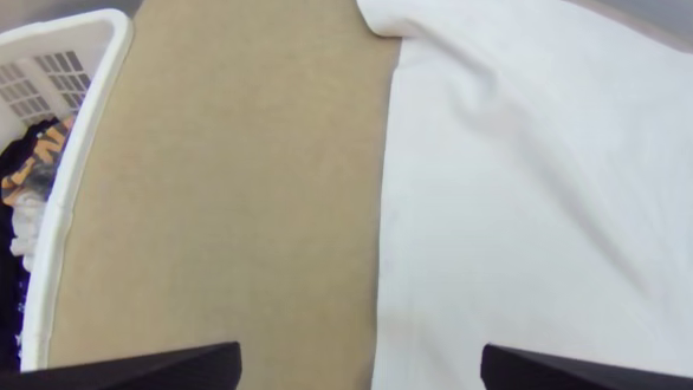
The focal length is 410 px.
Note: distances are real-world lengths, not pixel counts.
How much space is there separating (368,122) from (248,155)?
3.77 inches

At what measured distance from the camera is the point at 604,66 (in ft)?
1.204

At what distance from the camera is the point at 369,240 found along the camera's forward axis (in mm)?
282

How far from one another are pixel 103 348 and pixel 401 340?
217 mm

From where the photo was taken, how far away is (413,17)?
369 mm

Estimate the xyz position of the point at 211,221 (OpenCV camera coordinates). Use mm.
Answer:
(-98, 17, 284)

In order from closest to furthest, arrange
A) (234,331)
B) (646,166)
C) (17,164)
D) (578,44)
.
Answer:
(234,331)
(646,166)
(578,44)
(17,164)

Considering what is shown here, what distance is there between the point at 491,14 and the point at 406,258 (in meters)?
0.279

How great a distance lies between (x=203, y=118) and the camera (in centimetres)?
31.8

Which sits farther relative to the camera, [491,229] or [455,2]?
[455,2]

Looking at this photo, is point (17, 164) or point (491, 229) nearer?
point (491, 229)

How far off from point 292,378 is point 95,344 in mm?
153

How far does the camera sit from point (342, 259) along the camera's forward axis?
0.276 m

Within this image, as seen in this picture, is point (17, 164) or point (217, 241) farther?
point (17, 164)

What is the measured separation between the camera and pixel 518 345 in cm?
25.6

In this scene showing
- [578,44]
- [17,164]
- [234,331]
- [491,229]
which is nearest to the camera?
[234,331]

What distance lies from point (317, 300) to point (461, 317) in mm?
100

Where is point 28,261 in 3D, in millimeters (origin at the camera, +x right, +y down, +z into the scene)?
(-449, 75, 442)

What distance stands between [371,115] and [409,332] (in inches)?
6.66

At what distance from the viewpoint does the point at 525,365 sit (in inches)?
3.12

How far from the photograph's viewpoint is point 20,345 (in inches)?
15.66

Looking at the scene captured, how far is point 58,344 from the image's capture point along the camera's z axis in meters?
0.243

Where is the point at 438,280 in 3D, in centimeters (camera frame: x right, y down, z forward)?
(6.3, 5.8, 27.2)
